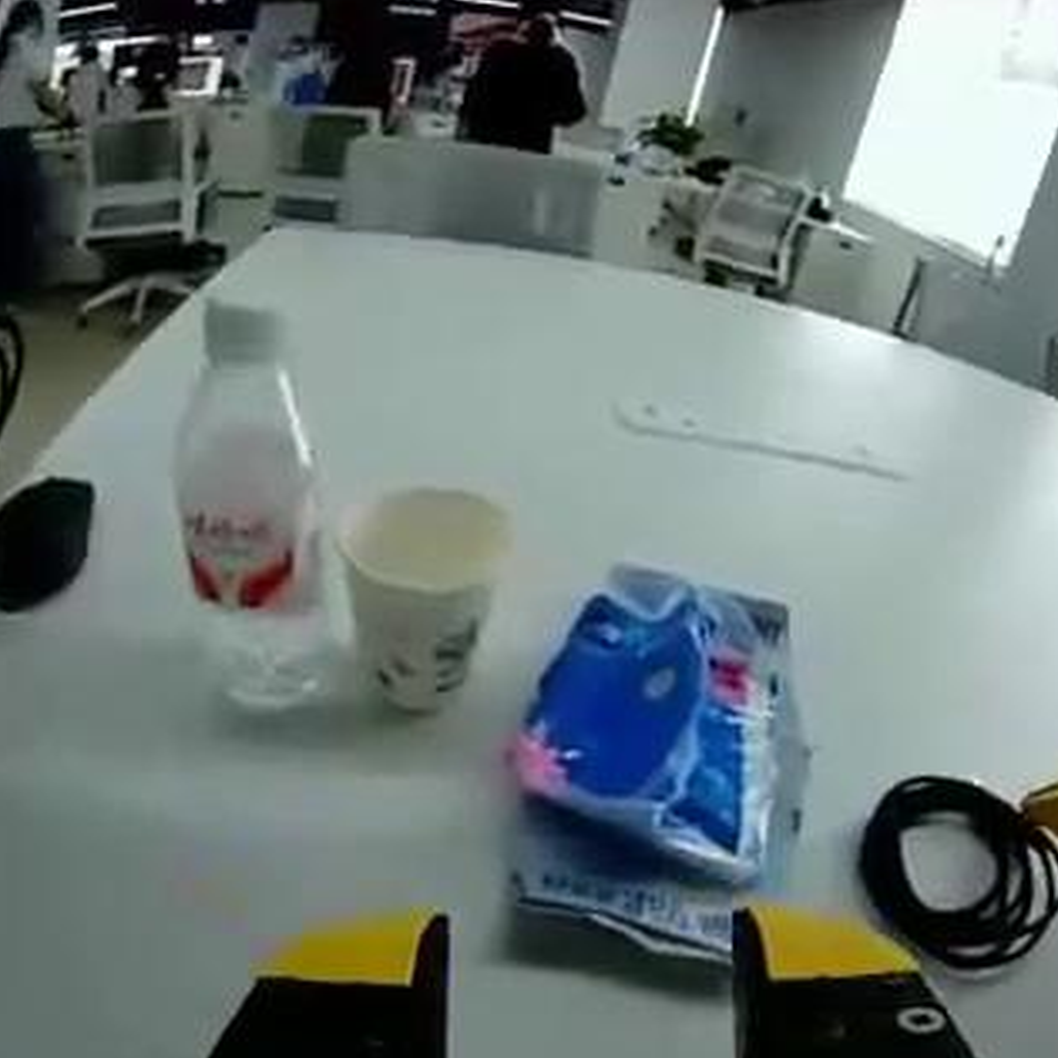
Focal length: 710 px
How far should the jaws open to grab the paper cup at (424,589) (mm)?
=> 57
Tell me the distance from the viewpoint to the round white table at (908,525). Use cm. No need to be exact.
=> 57
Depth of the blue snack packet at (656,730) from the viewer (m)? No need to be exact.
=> 0.29
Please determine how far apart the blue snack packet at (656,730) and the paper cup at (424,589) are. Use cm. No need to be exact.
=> 11
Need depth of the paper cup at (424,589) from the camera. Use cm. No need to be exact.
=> 25
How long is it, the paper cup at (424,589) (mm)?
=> 94
